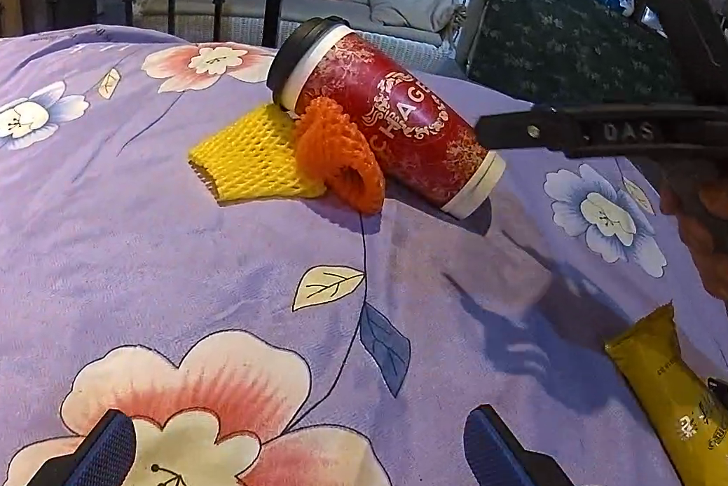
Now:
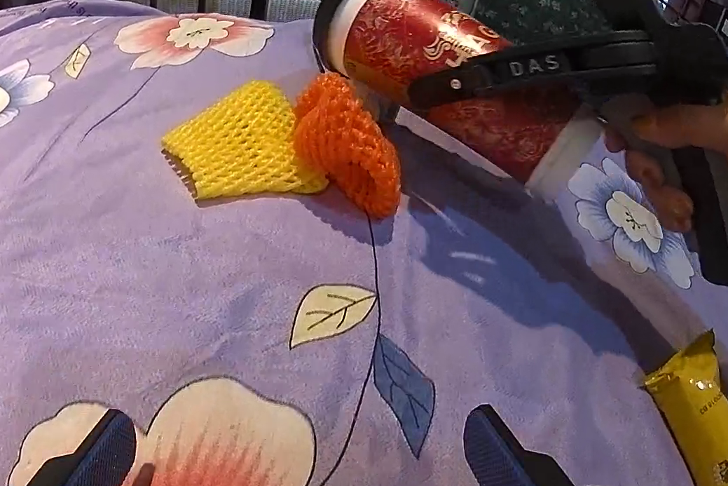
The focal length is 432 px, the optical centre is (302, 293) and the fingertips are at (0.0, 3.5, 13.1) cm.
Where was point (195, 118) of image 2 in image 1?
[217, 134]
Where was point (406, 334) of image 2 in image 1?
[388, 303]
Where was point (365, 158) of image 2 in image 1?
[354, 159]
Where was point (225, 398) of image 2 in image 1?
[240, 344]
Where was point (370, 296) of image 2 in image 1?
[358, 274]
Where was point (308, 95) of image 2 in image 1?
[306, 115]
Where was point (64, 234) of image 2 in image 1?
[109, 225]
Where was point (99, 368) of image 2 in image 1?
[141, 322]
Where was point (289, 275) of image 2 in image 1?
[293, 257]
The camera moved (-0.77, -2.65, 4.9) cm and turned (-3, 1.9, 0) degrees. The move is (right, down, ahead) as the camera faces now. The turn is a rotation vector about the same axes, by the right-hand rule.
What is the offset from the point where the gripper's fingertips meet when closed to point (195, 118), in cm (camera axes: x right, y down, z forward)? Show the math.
Match in image 1: (217, 134)
Lens distortion: too large to triangulate
Estimated depth ≈ 25.2 cm
Right of the camera ≈ -6.7 cm
Down from the camera ≈ -11.1 cm
From the fingertips = (right, down, depth) − fingertips = (-6.7, -11.1, 25.2) − (0.0, 3.5, 13.1) = (-6.7, -14.6, 12.1) cm
Between the fingers? no
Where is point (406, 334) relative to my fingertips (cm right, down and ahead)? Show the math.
Match in image 1: (388, 303)
Lens distortion: small
Without the rotation = (388, 303) rotated by (3, -1.9, 0) degrees = (373, 280)
Shift in y = 280 − 334 = -54 px
Pixels from centre = 280 − 293 = -13 px
Depth = (focal length × move down − pixels from centre × move ahead) / shift = (432 × (-2.65) − (-13) × 4.9) / (-54) = (-1144.8 − (-63.7)) / (-54) = -1081.1 / (-54) = 20.0 cm
Right of the camera = (x − centre x) × depth / focal length = (406 − 302) × 20.0 / 432 = 4.8 cm
Down from the camera = (y − centre y) × depth / focal length = (334 − 293) × 20.0 / 432 = 1.9 cm
From the fingertips = (right, down, depth) − fingertips = (4.8, 1.9, 20.0) − (0.0, 3.5, 13.1) = (4.8, -1.6, 6.9) cm
Between the fingers? no
